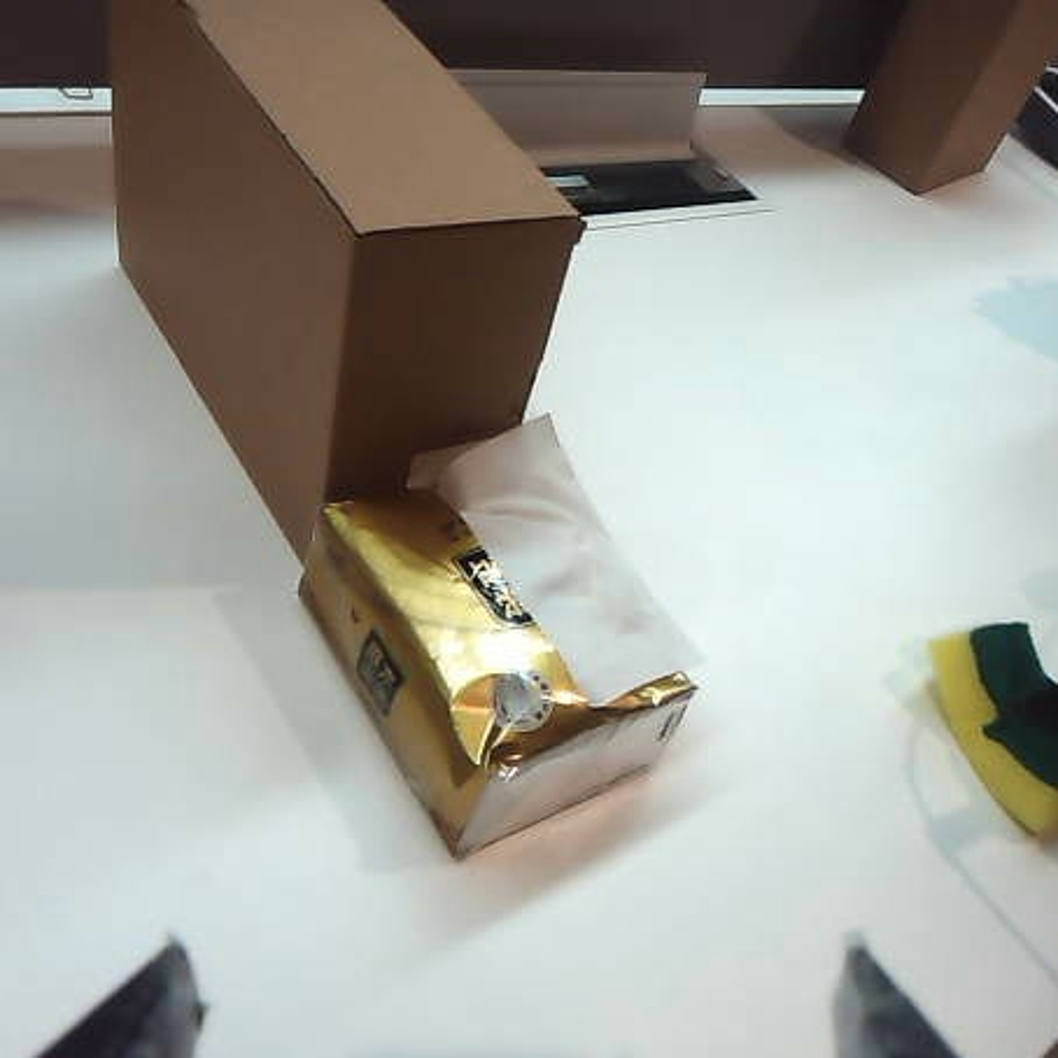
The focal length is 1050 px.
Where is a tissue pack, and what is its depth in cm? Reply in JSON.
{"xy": [490, 728], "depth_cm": 36.5}
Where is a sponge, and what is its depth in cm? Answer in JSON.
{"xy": [1049, 779], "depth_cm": 49.6}
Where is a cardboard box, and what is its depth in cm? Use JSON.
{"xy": [346, 250], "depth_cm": 34.3}
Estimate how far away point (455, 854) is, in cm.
38.7
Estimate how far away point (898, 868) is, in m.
0.452
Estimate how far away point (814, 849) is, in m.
0.445
